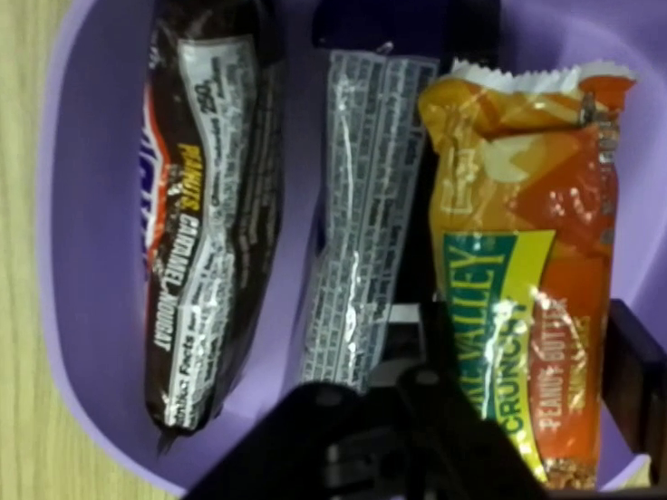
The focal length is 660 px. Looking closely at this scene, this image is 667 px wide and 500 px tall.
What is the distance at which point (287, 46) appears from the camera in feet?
0.57

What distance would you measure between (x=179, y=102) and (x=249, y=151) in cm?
1.9

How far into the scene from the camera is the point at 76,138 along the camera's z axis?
0.17m

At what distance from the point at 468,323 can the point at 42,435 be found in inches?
6.88

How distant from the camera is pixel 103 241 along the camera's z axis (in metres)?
0.19

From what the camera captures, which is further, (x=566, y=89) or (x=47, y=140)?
(x=47, y=140)

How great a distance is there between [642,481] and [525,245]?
6.02 inches

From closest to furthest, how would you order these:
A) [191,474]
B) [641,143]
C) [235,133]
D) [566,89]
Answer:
[566,89], [235,133], [641,143], [191,474]

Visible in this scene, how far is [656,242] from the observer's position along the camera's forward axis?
0.19 meters

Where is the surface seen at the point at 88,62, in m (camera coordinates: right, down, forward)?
(-0.055, -0.042, 0.159)

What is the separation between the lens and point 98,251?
18.8 centimetres

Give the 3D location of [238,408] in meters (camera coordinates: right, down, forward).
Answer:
(-0.032, 0.054, 0.229)

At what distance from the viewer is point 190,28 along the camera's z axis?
0.15 metres

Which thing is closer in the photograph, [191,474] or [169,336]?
[169,336]

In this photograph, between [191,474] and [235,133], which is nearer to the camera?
[235,133]

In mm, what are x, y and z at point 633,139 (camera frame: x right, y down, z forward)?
(83, -31, 179)

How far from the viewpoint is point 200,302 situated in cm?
17.8

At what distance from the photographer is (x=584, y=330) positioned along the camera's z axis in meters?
0.15

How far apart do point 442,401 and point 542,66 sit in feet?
0.33

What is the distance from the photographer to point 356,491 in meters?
0.12

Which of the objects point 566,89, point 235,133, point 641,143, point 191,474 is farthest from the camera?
point 191,474

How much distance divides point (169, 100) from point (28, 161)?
0.06 meters

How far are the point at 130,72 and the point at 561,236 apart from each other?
0.364 feet
